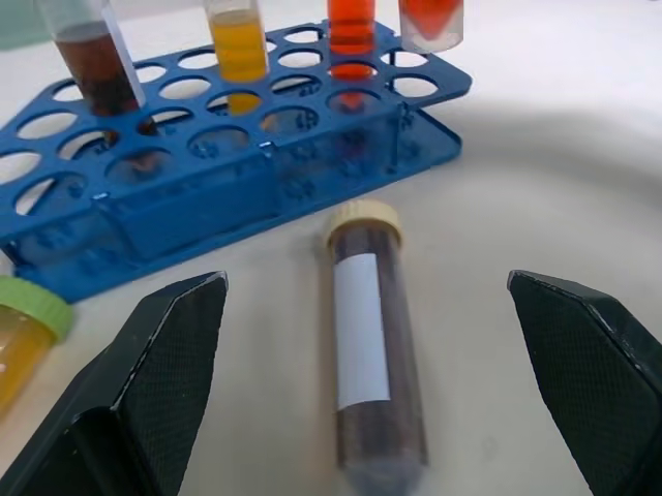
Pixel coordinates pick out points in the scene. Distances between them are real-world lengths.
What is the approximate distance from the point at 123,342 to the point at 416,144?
0.216 m

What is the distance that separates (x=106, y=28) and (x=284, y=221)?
0.122m

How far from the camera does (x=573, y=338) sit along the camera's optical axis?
2.97 inches

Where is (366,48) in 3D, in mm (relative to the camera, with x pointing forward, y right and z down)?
(247, 21, -123)

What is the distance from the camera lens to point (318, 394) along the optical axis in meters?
0.150

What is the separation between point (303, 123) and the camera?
0.201m

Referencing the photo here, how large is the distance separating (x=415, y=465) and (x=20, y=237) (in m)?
0.168

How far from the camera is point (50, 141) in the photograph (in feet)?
0.649

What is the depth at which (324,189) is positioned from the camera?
0.737ft

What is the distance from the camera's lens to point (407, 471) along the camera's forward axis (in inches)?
4.56

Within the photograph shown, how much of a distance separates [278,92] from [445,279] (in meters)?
0.142

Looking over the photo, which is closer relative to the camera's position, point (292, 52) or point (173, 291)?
point (173, 291)

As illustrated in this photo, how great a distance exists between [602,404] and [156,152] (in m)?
0.190

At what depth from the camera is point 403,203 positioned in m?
0.221

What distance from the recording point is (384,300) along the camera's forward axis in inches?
5.68

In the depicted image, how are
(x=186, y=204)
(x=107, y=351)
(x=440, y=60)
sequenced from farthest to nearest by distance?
1. (x=440, y=60)
2. (x=186, y=204)
3. (x=107, y=351)

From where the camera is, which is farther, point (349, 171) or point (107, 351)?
point (349, 171)

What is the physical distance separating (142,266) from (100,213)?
0.111ft

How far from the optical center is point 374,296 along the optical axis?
0.145 m

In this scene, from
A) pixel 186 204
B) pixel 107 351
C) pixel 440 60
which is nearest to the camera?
pixel 107 351

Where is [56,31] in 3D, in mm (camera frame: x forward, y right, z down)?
(179, -122, -97)

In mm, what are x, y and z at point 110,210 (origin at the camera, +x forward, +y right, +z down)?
(170, -92, -16)
